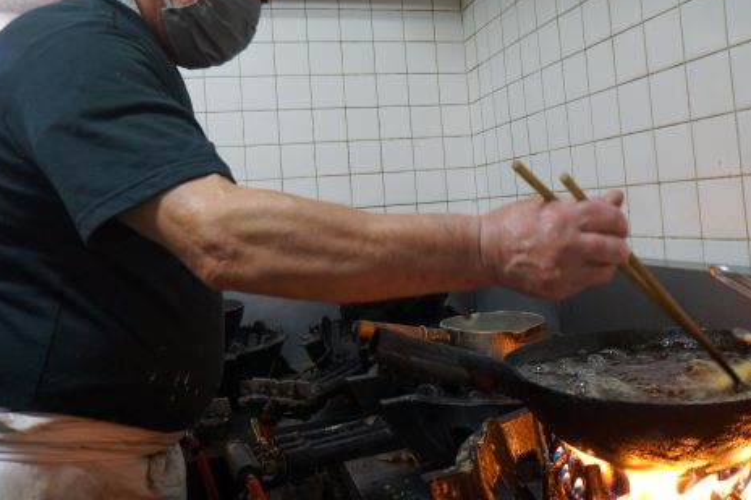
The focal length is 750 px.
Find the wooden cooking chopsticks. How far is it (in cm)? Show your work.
Pixel: (640, 275)
Edges: (518, 161), (742, 385)
Size in the image = √((742 - 518)² + (385 - 161)²) = 317 px
Physical size ≈ 30.1 cm
Distance = focal length × physical size / size in the image = 750 × 30.1 / 317 = 71.2 cm
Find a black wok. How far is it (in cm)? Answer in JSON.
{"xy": [623, 418], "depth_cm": 68.8}
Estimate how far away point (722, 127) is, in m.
1.077
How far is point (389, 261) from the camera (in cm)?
59.8
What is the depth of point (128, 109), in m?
0.617
